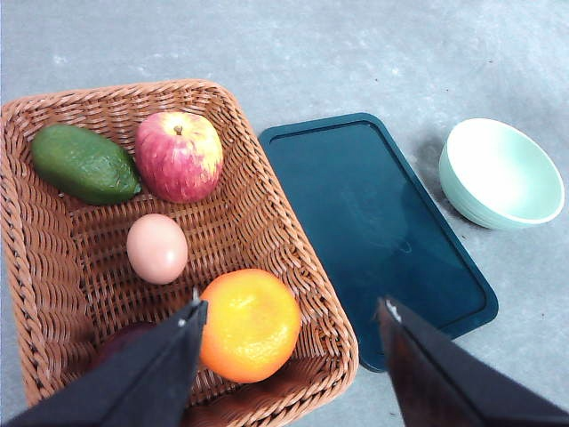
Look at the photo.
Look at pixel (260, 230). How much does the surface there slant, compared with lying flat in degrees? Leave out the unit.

64

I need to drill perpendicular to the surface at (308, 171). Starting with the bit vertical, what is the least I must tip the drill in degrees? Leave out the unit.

0

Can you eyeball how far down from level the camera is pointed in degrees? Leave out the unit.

56

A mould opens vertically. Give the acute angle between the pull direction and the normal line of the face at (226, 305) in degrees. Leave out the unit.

15

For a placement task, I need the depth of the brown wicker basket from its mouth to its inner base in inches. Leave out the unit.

2

